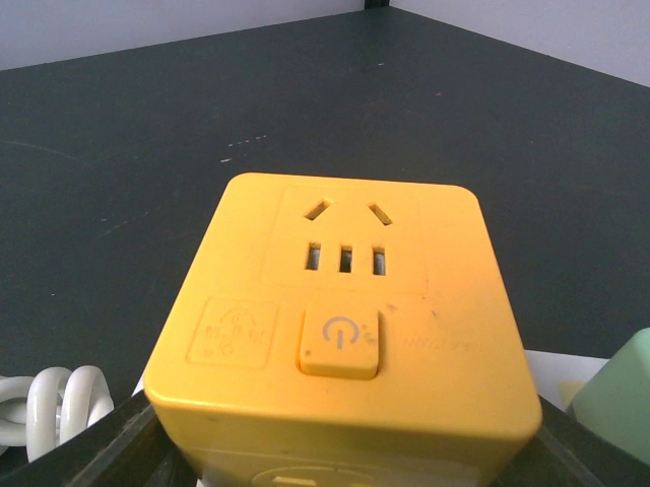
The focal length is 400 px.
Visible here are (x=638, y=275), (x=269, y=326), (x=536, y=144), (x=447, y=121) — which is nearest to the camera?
(x=269, y=326)

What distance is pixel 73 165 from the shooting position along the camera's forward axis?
262 millimetres

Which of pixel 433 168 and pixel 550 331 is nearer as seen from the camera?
pixel 550 331

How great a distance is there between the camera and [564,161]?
272 mm

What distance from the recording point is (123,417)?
64mm

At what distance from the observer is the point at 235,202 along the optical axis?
86mm

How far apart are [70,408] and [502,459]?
11.3cm

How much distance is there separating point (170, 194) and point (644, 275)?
258 mm

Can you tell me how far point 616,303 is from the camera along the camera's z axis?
0.180 m

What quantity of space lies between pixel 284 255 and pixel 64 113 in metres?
0.336

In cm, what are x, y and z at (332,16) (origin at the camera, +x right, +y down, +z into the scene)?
(1.6, -31.9, 55.2)

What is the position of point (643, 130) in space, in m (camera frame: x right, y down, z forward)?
(0.252, -0.090, 0.308)

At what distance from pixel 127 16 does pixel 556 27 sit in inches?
19.44

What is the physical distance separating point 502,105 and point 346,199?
12.35 inches

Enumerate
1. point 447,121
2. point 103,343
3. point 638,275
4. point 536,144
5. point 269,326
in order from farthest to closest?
1. point 447,121
2. point 536,144
3. point 638,275
4. point 103,343
5. point 269,326

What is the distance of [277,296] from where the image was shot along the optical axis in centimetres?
6.8

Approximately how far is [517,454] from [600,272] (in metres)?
0.171

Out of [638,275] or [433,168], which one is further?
[433,168]

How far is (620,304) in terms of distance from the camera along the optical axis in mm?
180

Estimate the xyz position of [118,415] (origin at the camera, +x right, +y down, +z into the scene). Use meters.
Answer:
(-0.033, 0.028, 0.064)

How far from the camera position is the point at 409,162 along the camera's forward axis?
26.9cm

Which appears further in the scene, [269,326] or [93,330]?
[93,330]

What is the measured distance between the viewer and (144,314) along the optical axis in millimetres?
174
